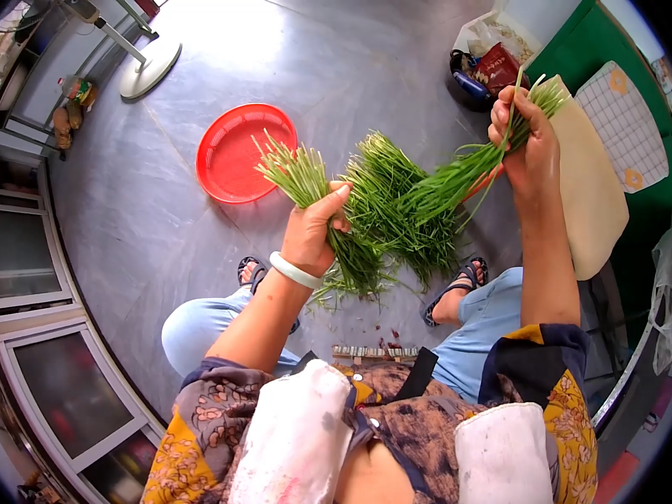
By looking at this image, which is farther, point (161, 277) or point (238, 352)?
point (161, 277)

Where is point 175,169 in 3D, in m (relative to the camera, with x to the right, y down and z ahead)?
(-0.595, -0.309, 0.796)

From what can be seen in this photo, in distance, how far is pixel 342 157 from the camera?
29.55 inches

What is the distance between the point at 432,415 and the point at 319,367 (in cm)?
12.5

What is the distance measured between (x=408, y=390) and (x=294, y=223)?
0.833ft

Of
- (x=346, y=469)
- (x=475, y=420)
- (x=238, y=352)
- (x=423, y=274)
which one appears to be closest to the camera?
(x=475, y=420)

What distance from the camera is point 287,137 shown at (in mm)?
740

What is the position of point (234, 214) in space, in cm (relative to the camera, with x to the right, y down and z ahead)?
(-32.2, -11.9, 77.0)

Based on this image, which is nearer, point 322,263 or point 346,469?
point 346,469

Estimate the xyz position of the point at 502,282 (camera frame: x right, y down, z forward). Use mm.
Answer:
(281, 52, 368)

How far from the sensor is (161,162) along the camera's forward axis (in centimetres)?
80.4

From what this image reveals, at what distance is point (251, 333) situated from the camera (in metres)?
0.286

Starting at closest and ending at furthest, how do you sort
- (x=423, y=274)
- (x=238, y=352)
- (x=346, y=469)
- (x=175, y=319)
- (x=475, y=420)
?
(x=475, y=420) < (x=346, y=469) < (x=238, y=352) < (x=175, y=319) < (x=423, y=274)

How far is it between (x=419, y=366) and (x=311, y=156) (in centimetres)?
31.6

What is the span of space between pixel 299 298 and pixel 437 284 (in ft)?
1.843

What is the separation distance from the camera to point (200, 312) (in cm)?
33.6

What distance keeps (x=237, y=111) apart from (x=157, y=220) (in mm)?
499

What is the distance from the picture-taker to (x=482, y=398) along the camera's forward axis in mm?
284

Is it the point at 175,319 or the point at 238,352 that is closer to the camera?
the point at 238,352

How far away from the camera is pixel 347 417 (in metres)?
0.222

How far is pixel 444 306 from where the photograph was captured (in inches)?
25.73

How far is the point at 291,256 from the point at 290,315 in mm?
76

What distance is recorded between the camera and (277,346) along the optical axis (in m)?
0.313
